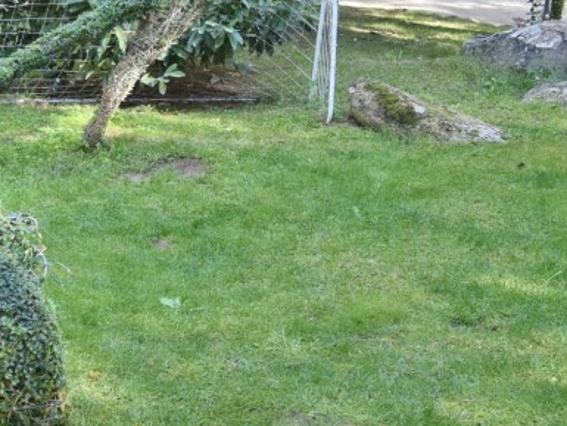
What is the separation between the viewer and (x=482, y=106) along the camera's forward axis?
8.85 metres

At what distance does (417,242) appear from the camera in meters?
5.94

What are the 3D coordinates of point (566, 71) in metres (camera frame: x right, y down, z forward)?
(2.38, -1.21, 9.73)

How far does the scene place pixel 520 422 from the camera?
427cm

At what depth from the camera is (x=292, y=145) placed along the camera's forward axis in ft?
24.6

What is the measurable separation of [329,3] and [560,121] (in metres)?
2.50

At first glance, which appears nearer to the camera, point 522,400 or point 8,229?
point 8,229

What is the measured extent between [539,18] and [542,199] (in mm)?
5839

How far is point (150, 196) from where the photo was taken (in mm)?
6374

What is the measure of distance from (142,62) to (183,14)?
1.33 feet

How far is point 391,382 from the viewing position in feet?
14.7

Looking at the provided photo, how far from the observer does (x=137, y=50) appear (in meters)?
6.76

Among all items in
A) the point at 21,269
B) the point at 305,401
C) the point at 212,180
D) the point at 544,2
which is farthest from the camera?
the point at 544,2

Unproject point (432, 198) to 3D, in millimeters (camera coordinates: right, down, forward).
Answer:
(856, -90, 6597)

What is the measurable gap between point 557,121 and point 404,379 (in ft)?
14.6

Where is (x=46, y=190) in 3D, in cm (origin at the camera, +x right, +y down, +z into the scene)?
(-140, -13, 632)

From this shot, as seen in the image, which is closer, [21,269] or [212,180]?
[21,269]

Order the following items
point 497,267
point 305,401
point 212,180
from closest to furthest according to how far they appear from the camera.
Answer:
point 305,401, point 497,267, point 212,180

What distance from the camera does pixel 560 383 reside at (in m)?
4.57

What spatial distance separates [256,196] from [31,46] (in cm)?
160

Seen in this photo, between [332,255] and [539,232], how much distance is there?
1215mm

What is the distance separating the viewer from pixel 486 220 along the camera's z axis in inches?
248

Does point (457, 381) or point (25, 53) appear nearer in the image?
point (457, 381)
